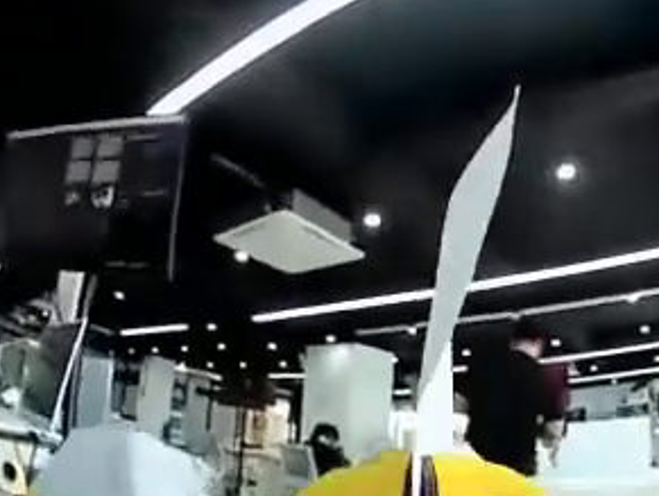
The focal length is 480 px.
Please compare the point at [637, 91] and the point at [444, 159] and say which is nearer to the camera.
the point at [637, 91]

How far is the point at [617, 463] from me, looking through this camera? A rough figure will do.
about 0.8 m

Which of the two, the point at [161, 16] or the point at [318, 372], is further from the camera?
the point at [318, 372]

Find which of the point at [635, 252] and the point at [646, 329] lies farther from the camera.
the point at [646, 329]

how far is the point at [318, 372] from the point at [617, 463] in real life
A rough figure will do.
about 5.8 m

